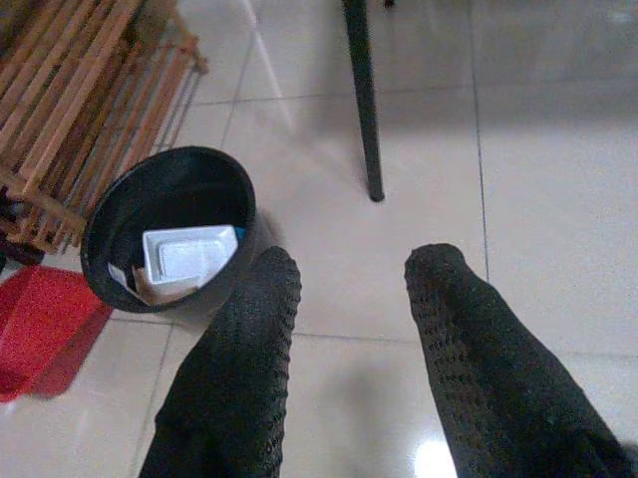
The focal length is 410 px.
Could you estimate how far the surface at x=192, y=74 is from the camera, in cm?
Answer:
approx. 97.0 centimeters
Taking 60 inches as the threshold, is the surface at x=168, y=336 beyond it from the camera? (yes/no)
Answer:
no
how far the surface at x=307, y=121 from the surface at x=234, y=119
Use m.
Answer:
approx. 0.168 meters
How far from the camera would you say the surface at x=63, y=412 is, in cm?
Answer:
approx. 68.6 centimeters
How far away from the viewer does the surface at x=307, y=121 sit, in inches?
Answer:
approx. 33.2 inches
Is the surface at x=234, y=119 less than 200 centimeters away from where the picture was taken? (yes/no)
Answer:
yes
